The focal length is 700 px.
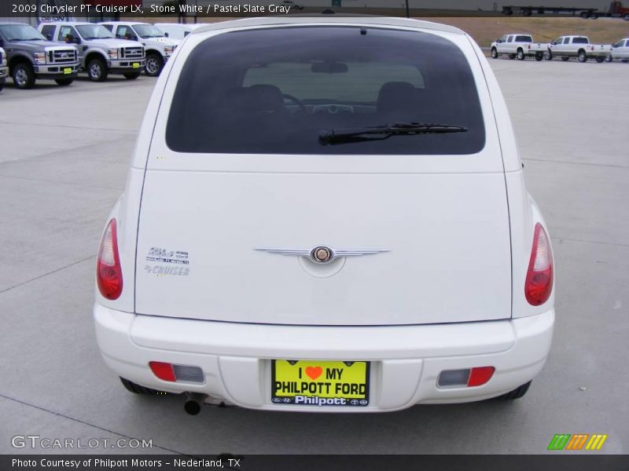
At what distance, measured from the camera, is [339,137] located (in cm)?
277

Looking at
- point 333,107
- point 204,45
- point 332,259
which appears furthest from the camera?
point 333,107

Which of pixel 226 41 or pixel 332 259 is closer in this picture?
pixel 332 259

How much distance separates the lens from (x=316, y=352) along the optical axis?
2553 mm

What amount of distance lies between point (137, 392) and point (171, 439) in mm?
357

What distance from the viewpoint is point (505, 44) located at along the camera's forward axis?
44031 millimetres

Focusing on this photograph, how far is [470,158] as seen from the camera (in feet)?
9.07

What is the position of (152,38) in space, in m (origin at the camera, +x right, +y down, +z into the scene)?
(-5.87, -7.15, 25.19)

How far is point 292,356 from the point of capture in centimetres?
256

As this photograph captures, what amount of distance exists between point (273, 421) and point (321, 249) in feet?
3.62

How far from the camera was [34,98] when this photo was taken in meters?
17.5

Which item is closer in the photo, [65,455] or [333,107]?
[65,455]

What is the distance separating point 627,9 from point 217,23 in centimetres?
8834

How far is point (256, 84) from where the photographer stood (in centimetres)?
320

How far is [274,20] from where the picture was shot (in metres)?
3.30

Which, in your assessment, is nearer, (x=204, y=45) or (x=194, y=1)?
(x=204, y=45)

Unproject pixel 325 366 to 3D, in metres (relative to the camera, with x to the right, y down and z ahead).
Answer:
(0.04, 0.50, 2.62)

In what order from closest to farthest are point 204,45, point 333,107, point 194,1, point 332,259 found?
point 332,259 → point 204,45 → point 333,107 → point 194,1

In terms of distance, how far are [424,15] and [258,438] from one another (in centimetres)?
5153

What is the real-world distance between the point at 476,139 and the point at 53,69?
19452 mm

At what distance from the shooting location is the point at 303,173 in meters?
2.72

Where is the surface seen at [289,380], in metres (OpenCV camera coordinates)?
(-0.09, 0.55, 2.64)

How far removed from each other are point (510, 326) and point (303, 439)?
43.3 inches
